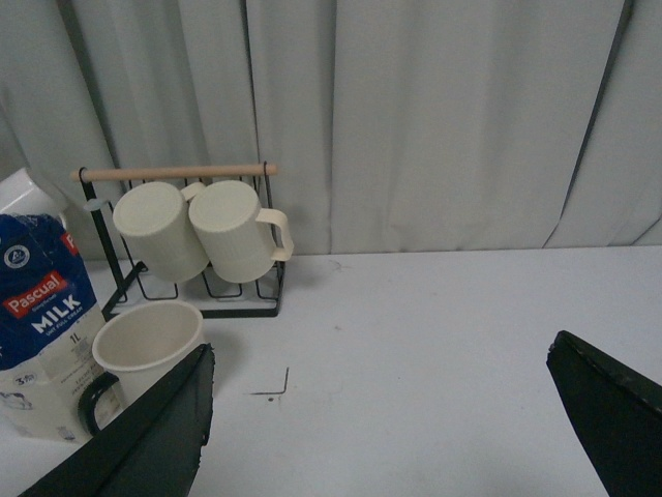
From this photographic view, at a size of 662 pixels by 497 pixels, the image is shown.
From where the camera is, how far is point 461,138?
1.730 feet

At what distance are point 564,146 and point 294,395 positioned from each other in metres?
0.454

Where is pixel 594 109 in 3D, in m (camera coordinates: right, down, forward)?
(0.329, -0.181, 0.511)

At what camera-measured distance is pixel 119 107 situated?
1.682 ft

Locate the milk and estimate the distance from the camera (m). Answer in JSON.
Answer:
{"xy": [41, 332], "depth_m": 0.311}

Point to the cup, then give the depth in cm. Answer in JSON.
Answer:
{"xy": [146, 347], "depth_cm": 41.9}

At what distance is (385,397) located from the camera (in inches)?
16.07

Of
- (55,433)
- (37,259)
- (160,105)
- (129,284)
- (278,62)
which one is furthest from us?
(129,284)

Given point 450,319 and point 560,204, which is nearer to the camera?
point 450,319

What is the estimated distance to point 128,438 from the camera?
68mm

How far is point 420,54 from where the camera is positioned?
1.537 ft

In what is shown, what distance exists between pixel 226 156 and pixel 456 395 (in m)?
0.394

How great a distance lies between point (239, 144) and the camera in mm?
525

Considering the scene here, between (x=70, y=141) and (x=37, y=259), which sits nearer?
(x=37, y=259)

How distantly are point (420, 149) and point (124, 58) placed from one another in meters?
0.367

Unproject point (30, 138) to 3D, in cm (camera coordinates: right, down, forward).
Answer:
(-38.3, -14.7, 52.0)

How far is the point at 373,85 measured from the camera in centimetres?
48.2

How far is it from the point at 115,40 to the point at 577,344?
0.545 metres

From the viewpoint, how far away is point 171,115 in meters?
0.511
